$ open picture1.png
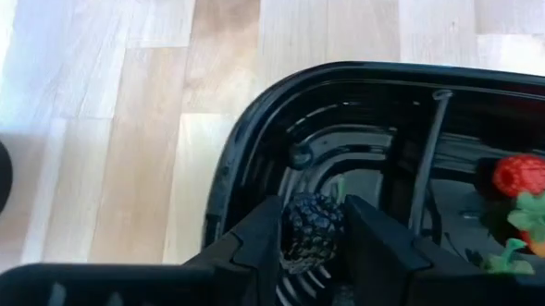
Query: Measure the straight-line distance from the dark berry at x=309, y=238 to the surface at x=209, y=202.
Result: 0.054 meters
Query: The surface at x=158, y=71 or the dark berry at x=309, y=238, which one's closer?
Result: the dark berry at x=309, y=238
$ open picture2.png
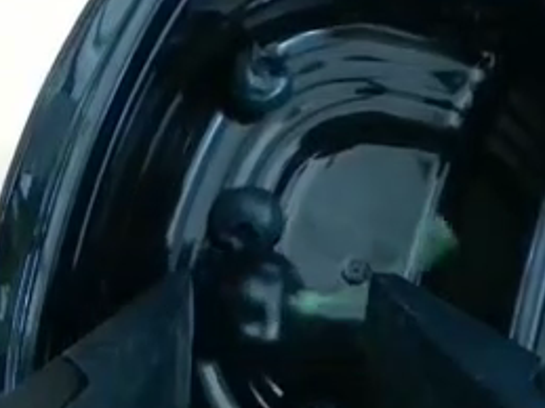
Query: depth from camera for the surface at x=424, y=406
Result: 0.084 meters
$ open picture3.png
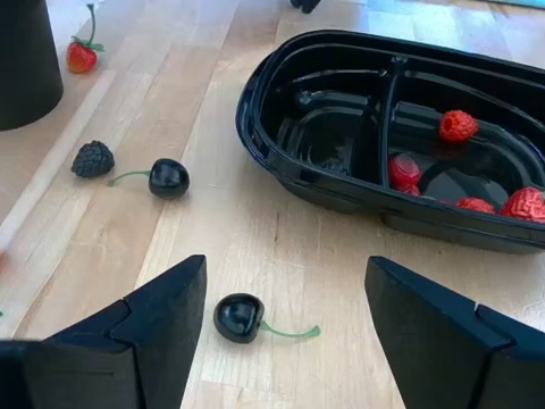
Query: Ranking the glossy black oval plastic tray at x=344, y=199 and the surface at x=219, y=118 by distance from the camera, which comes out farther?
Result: the surface at x=219, y=118
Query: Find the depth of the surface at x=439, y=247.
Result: 0.235 meters
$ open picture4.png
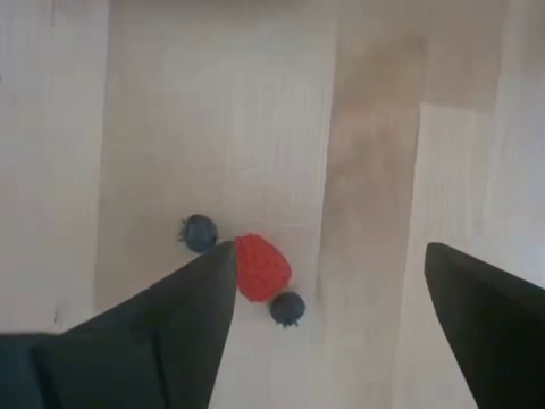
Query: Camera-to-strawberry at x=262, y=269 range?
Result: 0.149 meters
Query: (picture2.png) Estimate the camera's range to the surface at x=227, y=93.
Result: 0.150 meters
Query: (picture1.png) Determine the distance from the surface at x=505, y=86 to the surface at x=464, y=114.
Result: 0.023 meters
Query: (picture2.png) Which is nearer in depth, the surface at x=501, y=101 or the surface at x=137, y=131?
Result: the surface at x=137, y=131
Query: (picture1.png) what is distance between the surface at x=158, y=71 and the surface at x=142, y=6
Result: 0.055 meters
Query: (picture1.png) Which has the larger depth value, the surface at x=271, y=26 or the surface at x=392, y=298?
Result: the surface at x=271, y=26
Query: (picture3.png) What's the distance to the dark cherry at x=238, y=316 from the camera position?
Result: 0.179 meters
